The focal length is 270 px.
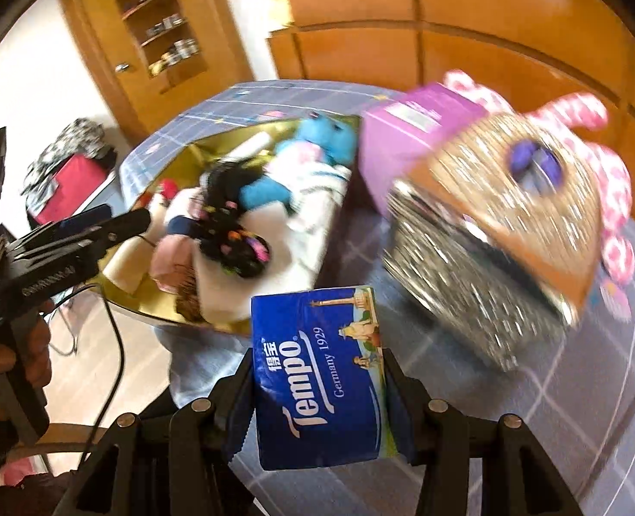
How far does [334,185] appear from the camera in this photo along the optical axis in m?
0.21

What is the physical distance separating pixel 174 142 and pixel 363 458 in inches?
27.23

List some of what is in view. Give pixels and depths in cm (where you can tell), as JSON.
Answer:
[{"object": "gold tray", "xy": [169, 168], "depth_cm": 32.8}, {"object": "checked bedspread", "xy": [583, 413]}]

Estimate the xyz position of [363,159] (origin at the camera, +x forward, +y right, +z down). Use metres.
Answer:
(0.202, 0.036, -0.080)

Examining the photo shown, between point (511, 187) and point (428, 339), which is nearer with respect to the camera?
point (511, 187)

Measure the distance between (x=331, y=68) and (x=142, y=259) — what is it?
2.033ft

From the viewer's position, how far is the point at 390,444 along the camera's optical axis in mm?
76

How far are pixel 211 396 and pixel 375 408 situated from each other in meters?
0.06

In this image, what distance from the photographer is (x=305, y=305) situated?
103 mm

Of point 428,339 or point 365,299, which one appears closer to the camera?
point 365,299

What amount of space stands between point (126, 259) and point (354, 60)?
59.8cm

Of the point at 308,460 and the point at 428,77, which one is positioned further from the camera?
the point at 428,77

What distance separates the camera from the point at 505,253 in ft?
0.28

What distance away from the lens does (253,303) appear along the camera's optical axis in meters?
0.10

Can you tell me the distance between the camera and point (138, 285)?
0.25 metres

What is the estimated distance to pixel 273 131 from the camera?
317mm

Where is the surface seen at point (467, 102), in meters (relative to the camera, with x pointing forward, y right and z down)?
(0.177, 0.130, -0.141)

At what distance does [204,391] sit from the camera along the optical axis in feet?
0.59
